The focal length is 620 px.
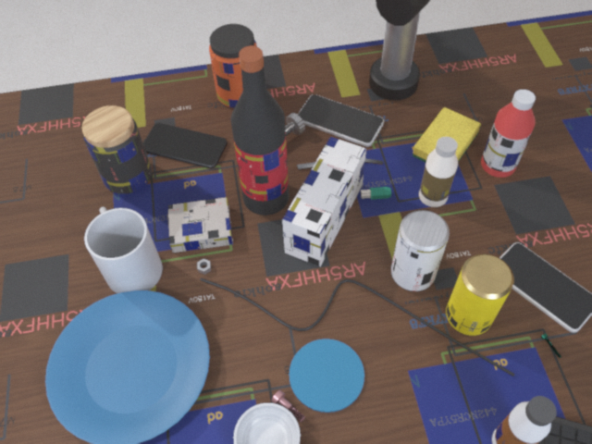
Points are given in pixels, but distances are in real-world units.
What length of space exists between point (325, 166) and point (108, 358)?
0.418 meters

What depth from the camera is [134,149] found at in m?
0.965

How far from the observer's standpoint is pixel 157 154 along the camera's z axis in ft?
3.519

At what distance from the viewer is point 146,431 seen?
0.798 metres

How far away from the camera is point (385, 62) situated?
110.1cm

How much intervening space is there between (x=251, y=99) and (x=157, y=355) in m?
0.378

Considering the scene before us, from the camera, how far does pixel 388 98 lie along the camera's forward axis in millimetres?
1132

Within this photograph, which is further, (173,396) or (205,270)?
(205,270)

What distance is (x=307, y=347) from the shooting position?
2.860ft

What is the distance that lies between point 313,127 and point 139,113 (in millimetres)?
321

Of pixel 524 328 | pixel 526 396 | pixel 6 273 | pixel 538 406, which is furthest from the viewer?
pixel 6 273

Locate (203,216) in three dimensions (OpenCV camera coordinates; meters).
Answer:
(-0.146, -0.008, 0.972)

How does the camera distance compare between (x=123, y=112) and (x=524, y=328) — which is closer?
(x=524, y=328)

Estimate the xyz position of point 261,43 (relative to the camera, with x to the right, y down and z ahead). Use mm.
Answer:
(-146, -749, 2610)

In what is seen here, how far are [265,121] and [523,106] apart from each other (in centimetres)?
38.8

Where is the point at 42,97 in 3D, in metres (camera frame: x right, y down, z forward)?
(-0.477, -0.234, 1.165)

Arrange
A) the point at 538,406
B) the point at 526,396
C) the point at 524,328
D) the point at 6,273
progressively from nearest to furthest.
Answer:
the point at 538,406 < the point at 526,396 < the point at 524,328 < the point at 6,273

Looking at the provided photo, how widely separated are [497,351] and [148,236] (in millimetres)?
514

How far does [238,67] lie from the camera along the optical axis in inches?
41.37

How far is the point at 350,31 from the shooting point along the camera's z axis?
264.0 centimetres

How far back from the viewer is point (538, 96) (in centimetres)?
113.7

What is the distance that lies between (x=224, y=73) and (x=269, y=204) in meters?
0.256
